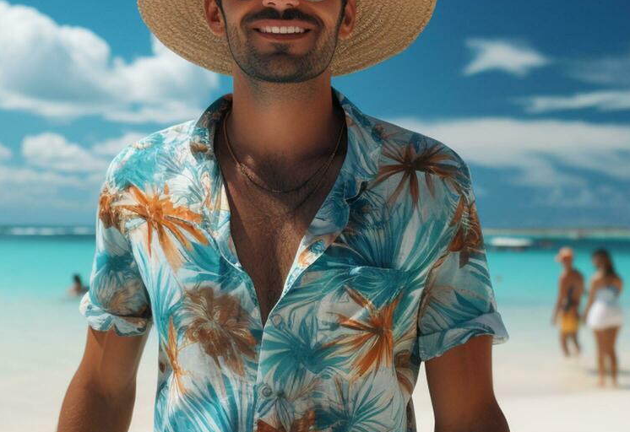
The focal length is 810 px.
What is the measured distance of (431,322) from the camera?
152 cm

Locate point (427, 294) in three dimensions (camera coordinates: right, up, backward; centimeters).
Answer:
(21, -15, -153)

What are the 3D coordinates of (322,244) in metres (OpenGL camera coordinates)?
(0.01, -0.05, -1.47)

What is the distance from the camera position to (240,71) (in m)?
1.75

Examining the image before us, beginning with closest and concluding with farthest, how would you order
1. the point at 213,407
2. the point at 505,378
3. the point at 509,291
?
the point at 213,407
the point at 505,378
the point at 509,291

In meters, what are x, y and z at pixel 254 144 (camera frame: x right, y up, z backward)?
(-0.13, 0.15, -1.72)

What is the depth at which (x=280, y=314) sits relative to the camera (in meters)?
1.44

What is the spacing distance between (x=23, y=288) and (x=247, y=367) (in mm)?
25021

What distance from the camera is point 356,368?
145cm

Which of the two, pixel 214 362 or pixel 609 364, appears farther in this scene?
pixel 609 364

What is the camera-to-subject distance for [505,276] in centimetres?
3541

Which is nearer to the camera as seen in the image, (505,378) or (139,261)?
(139,261)

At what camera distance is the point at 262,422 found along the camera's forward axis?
1.41 m

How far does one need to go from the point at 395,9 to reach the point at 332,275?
95 cm

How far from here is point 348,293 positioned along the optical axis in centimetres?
146

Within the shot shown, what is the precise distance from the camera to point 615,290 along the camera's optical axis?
1124 centimetres

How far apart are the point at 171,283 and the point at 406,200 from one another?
0.47m

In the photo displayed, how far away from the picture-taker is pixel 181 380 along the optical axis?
151 centimetres

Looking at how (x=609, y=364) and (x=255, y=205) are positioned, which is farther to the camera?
(x=609, y=364)

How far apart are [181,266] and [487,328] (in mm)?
574

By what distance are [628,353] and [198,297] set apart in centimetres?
1501

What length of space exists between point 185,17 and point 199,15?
0.17ft

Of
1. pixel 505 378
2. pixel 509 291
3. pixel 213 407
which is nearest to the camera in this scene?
pixel 213 407
